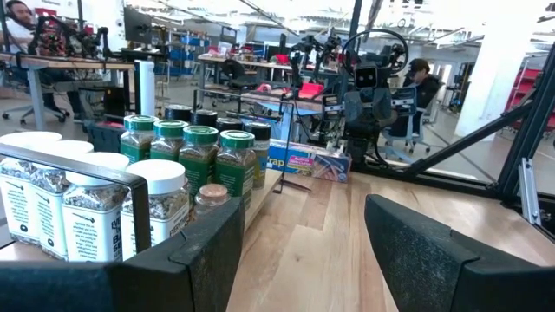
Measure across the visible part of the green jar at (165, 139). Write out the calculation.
Physical size: about 3.8 cm
Endpoints: (155, 138), (183, 142)
Size in the image = sqrt((183 - 155)^2 + (142 - 138)^2) = 28 px
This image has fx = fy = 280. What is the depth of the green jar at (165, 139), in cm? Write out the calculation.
Depth = focal length * physical size / size in the image = 280 * 3.8 / 28 = 38.0 cm
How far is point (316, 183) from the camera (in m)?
0.65
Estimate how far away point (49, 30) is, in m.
3.35
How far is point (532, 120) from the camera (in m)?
0.64
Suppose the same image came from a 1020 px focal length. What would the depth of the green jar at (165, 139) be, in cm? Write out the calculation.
Depth = focal length * physical size / size in the image = 1020 * 3.8 / 28 = 138.4 cm
